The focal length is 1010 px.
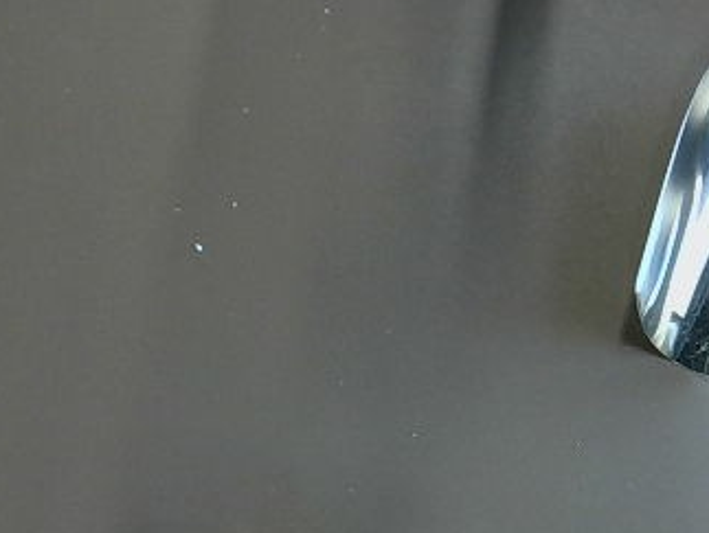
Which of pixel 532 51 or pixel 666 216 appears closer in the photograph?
pixel 666 216

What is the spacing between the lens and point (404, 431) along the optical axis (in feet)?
1.350

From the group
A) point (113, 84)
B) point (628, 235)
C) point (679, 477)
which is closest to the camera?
point (679, 477)

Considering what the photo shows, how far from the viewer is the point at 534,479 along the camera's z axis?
402 millimetres

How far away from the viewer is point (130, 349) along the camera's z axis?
1.413ft

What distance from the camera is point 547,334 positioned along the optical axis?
1.367 ft

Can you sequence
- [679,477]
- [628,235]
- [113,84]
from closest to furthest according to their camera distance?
[679,477]
[628,235]
[113,84]

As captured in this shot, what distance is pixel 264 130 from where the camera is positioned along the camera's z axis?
1.478 ft

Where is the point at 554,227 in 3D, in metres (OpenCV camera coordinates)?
(0.085, -0.017, 0.428)

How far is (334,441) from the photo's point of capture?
0.413m

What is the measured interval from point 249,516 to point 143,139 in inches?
6.61

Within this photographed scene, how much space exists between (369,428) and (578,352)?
0.092m

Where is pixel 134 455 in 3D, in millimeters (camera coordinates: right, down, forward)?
(-88, 77, 419)

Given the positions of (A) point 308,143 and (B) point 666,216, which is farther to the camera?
(A) point 308,143

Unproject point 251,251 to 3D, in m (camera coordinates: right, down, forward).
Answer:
(-0.043, -0.006, 0.437)

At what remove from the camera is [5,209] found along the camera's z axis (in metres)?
0.451

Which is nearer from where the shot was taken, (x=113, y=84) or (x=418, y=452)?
(x=418, y=452)

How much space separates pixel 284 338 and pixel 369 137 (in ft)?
0.313

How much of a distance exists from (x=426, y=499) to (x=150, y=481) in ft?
0.366

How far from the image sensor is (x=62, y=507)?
1.366 ft

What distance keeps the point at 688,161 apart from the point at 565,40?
0.281ft

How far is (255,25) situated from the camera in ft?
1.520

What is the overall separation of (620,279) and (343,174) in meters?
0.126
